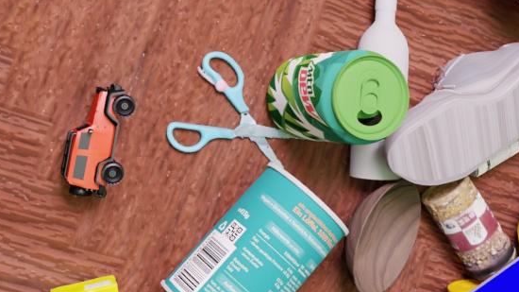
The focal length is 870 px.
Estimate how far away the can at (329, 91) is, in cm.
79.4
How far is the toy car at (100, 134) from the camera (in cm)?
76.0
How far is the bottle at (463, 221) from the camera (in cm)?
90.5
